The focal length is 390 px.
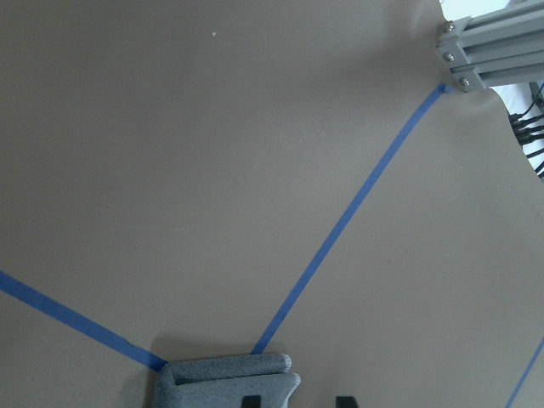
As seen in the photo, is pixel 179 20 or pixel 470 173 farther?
pixel 470 173

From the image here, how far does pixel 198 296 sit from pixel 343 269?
14.0cm

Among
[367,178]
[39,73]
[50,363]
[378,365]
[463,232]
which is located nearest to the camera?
[39,73]

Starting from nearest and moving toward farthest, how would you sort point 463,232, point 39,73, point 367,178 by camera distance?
point 39,73, point 367,178, point 463,232

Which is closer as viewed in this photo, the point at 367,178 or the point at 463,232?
the point at 367,178

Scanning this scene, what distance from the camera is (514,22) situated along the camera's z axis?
0.316 meters

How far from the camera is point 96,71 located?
0.839 feet

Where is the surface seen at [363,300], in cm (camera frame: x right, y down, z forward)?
(9.0, 9.3, 38.8)

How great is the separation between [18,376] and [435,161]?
398mm

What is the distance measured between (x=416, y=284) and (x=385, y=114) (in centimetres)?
18.2

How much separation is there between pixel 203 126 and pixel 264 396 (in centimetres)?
22.5

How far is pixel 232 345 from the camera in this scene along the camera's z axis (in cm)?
33.0

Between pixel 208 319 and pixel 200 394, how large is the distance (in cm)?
5.6

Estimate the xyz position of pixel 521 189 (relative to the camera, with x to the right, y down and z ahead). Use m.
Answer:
(0.298, -0.020, 0.470)

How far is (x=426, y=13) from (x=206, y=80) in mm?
227

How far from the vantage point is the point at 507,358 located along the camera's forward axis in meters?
0.510

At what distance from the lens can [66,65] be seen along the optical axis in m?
0.248

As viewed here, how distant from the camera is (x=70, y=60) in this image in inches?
9.78

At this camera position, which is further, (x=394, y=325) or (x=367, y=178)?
(x=394, y=325)

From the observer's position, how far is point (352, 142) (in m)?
0.354

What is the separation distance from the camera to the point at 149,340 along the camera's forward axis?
29.7 centimetres

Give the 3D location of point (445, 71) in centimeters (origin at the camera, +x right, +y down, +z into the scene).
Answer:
(17.2, -13.3, 39.0)

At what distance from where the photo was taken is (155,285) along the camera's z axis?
0.293 m
